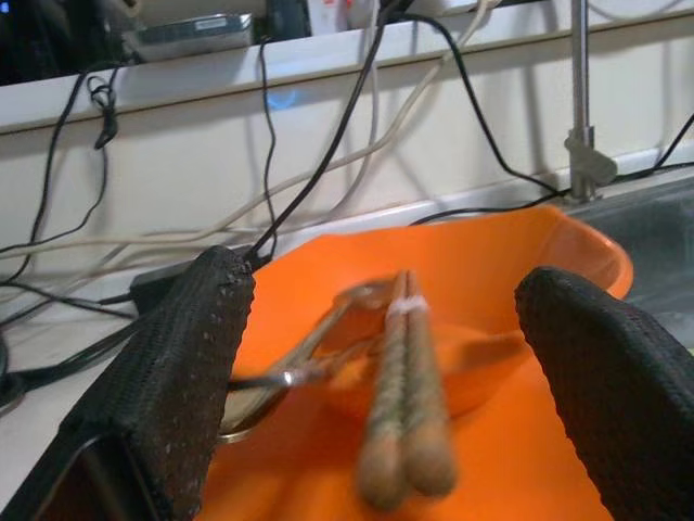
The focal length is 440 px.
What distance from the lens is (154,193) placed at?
0.479 metres

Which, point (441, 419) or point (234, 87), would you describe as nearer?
point (441, 419)

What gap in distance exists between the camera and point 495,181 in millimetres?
564

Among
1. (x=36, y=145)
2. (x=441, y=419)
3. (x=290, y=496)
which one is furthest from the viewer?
(x=36, y=145)

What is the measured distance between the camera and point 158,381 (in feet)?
0.199

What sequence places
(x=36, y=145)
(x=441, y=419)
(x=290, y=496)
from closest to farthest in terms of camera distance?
1. (x=441, y=419)
2. (x=290, y=496)
3. (x=36, y=145)

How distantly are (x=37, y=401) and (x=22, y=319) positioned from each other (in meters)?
0.212

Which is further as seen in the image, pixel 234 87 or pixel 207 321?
pixel 234 87

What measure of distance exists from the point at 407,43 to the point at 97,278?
432 mm

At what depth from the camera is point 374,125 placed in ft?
1.496

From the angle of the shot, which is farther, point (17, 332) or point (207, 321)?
point (17, 332)

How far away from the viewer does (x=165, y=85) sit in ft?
1.451

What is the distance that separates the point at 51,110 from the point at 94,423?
484 millimetres

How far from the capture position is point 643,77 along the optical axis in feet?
1.880

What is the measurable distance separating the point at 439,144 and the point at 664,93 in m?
0.333

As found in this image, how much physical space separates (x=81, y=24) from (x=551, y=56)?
546mm

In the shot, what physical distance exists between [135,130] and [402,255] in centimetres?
34.9

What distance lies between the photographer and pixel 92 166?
1.528 feet

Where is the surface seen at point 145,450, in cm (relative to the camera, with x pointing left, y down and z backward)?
(2.7, 2.5, -5.6)

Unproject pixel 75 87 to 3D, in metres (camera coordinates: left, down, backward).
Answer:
(0.270, -0.169, -0.422)

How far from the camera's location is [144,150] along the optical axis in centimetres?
47.1

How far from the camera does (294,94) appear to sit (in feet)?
1.594

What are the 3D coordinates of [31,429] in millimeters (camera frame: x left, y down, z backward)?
(199, 106, -269)
